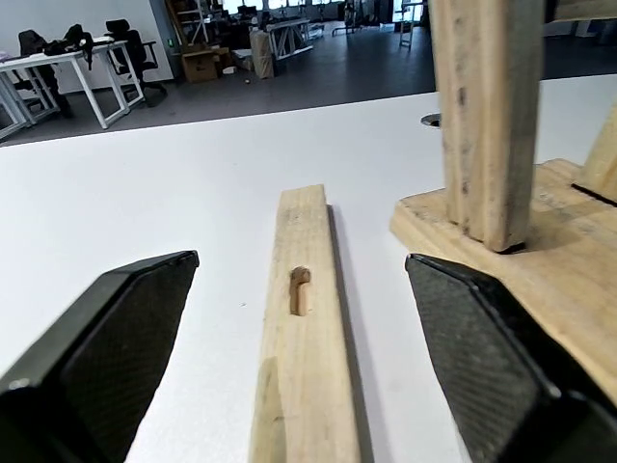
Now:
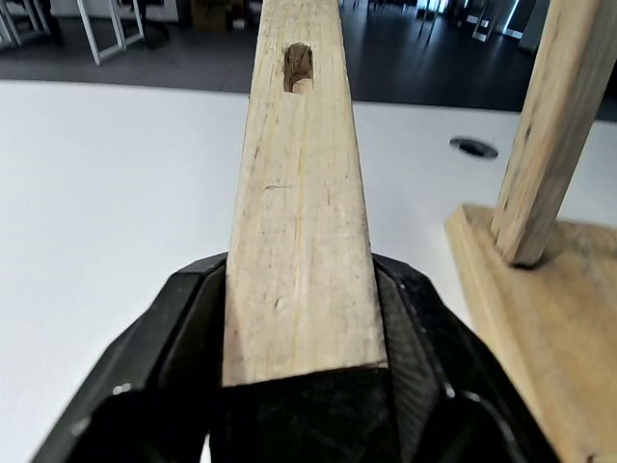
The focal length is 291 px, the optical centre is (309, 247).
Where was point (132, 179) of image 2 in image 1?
[103, 204]
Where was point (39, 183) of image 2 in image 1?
[18, 221]
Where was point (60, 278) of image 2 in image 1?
[24, 297]
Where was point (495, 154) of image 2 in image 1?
hidden
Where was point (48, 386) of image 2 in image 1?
hidden
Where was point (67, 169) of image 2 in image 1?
[45, 205]
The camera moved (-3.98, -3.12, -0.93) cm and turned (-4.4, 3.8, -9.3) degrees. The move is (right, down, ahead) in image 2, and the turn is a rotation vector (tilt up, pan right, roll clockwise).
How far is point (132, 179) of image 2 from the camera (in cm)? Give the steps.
Match in image 1: (103, 204)
Lens distortion: small
With the camera's turn undone = (103, 204) rotated by (4.4, -3.8, 9.3) degrees = (81, 141)
Shift in x = 81 - 132 = -51 px
Pixels from centre = 81 - 309 = -228 px
Depth = (focal length * move right - pixels from centre * move ahead) / shift = (291 * (-3.98) - (-228) * (-0.93)) / (-51) = (-1158.18 - 212.04) / (-51) = -1370.22 / (-51) = 26.9 cm
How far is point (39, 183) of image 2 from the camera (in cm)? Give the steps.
Match in image 1: (18, 221)
Lens distortion: small
With the camera's turn undone = (18, 221) rotated by (4.4, -3.8, 9.3) degrees = (-18, 143)
Shift in x = -18 - 39 = -57 px
Pixels from centre = -18 - 309 = -327 px
Depth = (focal length * move right - pixels from centre * move ahead) / shift = (291 * (-3.98) - (-327) * (-0.93)) / (-57) = (-1158.18 - 304.11) / (-57) = -1462.29 / (-57) = 25.7 cm
